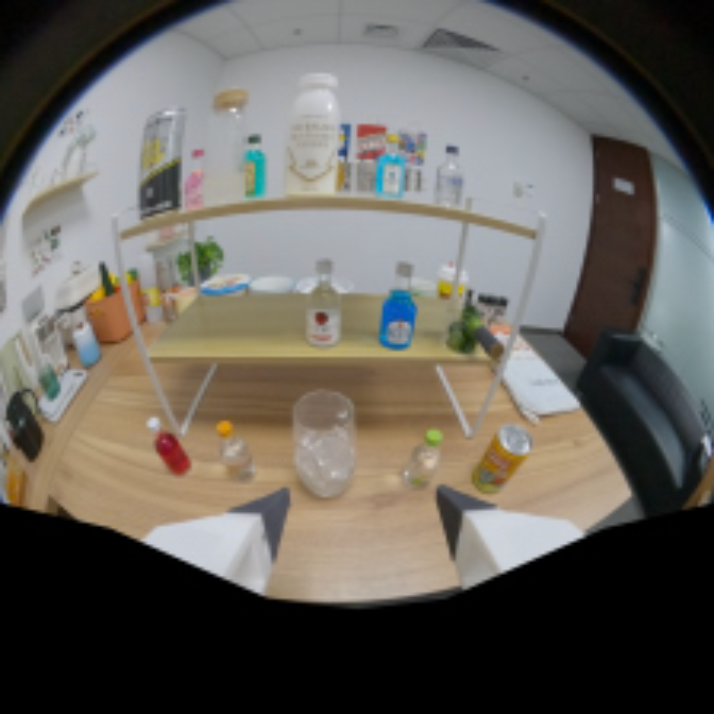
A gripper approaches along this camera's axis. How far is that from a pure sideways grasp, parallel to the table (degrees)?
34 degrees
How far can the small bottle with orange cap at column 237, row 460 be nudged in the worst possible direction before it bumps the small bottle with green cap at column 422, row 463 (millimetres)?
195mm
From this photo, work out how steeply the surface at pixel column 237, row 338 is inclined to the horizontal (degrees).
1 degree
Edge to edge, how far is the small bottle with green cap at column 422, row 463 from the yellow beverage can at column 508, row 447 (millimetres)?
60mm
